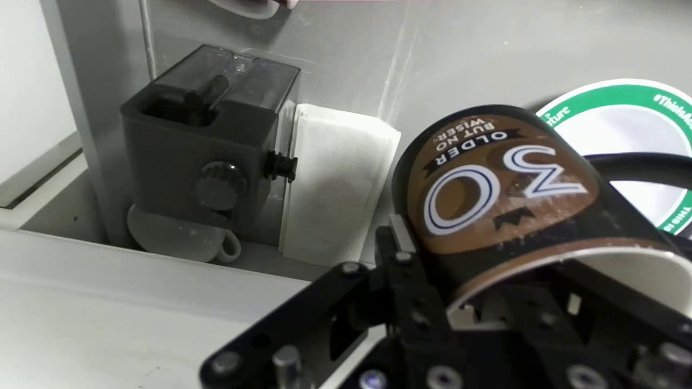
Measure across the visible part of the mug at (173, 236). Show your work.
True size ≈ 12.1 cm
Edge pixels: (127, 224), (239, 254)
Size in pixels = √((239 − 127)² + (254 − 224)²) = 116 px
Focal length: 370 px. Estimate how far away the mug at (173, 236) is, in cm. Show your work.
Distance = focal length × true size / size in pixels = 370 × 12.1 / 116 = 38.6 cm
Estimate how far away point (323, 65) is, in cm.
32.5
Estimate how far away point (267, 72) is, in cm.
29.9
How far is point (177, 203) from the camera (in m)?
0.237
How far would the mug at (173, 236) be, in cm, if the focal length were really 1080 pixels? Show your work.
Distance = focal length × true size / size in pixels = 1080 × 12.1 / 116 = 112.7 cm
